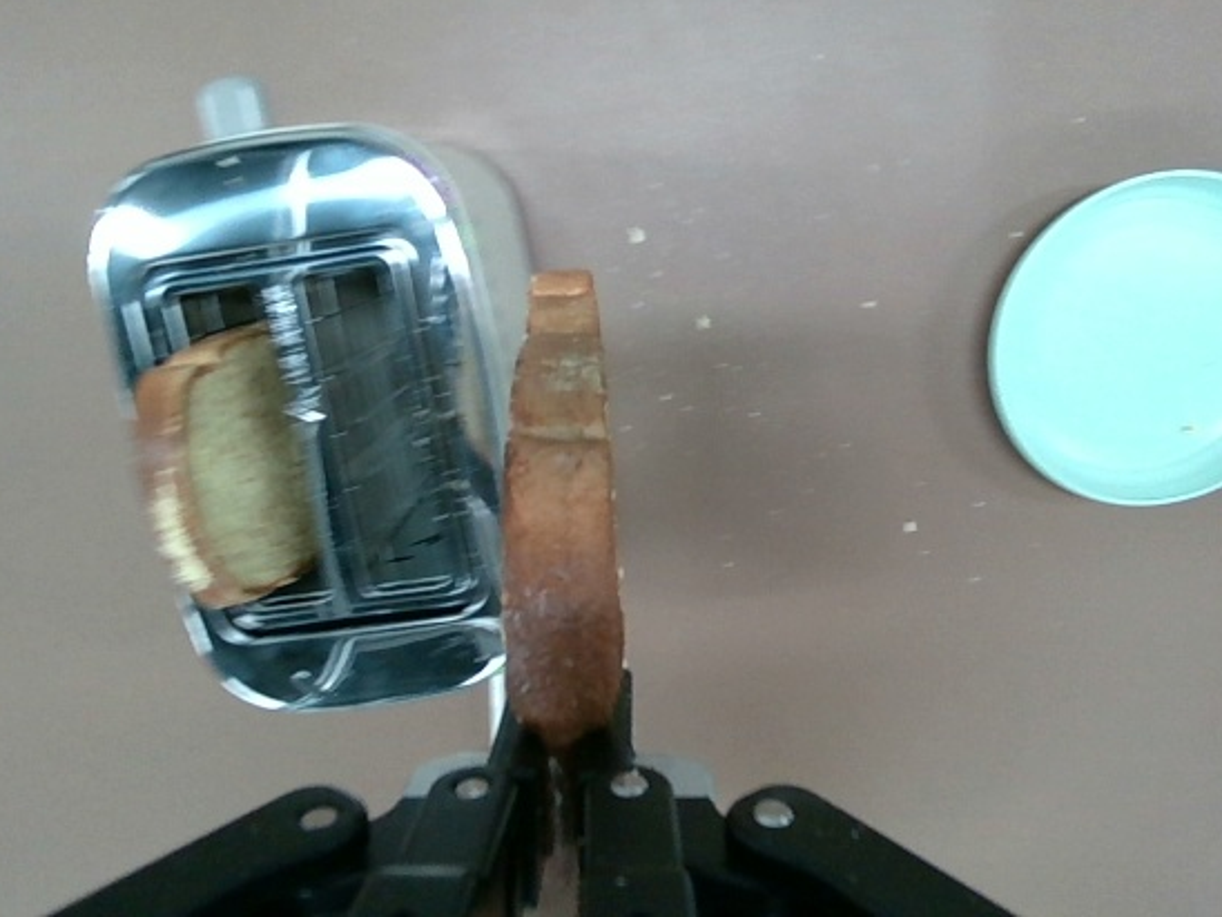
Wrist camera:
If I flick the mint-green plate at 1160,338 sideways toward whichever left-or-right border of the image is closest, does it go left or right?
right

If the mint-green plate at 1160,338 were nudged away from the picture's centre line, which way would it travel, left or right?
right

